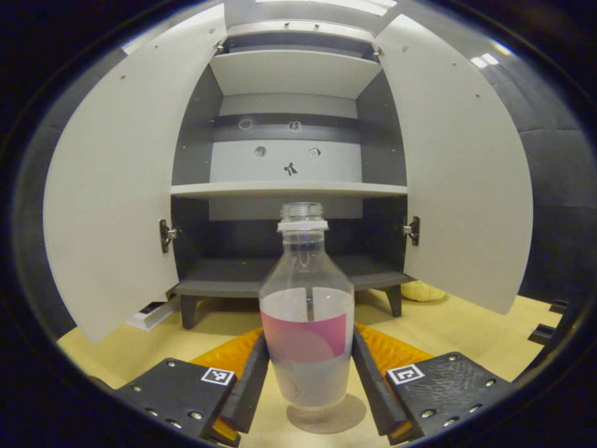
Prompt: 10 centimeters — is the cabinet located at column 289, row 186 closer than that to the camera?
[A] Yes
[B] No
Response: [B]

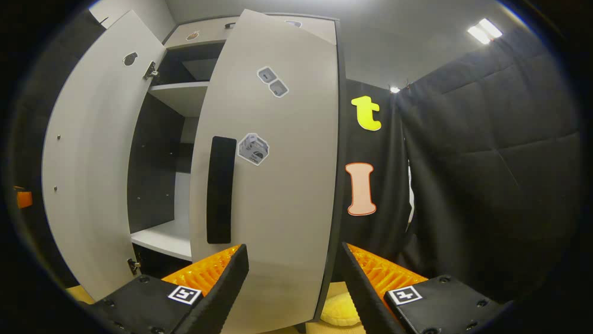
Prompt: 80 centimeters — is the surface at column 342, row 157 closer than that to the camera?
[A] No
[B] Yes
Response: [B]

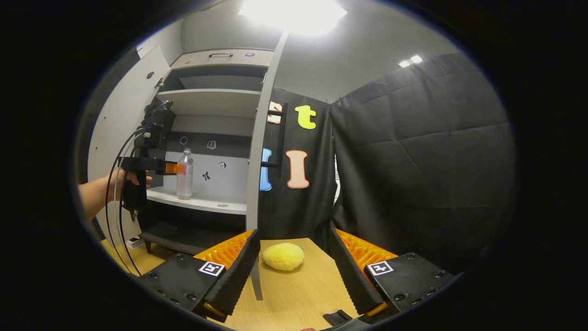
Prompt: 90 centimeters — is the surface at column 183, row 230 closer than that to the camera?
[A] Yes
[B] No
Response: [A]

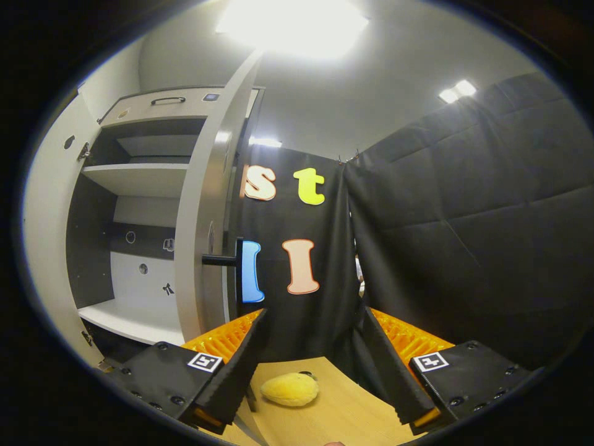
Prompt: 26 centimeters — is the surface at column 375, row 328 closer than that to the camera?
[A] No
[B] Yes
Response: [B]

